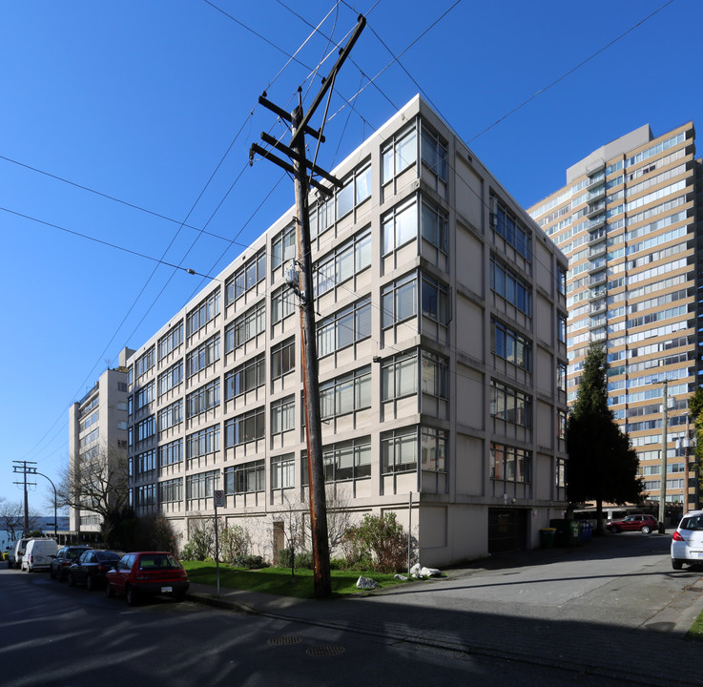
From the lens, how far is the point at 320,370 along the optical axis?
93.0ft

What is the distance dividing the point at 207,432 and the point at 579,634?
35.1 meters

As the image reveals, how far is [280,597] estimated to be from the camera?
54.7 ft

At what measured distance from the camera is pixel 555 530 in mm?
31391

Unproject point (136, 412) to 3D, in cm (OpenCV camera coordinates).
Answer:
(-2051, 661, 6012)

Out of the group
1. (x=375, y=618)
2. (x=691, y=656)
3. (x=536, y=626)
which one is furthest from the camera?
(x=375, y=618)

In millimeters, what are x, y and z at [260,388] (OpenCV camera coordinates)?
(-4942, 2471, 34312)

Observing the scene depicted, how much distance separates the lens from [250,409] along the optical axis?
35312 mm

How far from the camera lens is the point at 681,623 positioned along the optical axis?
33.0ft

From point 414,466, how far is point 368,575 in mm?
4362

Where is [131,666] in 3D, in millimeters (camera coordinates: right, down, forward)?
(-3291, 4823, 9398)

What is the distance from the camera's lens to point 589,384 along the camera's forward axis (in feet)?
148

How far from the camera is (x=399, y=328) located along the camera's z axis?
23.8 meters

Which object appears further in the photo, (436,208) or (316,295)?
(316,295)

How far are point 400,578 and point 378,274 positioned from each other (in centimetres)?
1148

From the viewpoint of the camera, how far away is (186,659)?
967 cm

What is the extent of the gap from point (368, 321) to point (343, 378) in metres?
2.88

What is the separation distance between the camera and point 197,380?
44.4 metres

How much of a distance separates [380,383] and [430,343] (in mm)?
2690

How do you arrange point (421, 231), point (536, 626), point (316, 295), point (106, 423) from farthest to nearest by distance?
point (106, 423)
point (316, 295)
point (421, 231)
point (536, 626)

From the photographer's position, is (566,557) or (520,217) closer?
(566,557)

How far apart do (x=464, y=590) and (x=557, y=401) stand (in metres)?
22.0

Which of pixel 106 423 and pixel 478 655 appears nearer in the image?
pixel 478 655
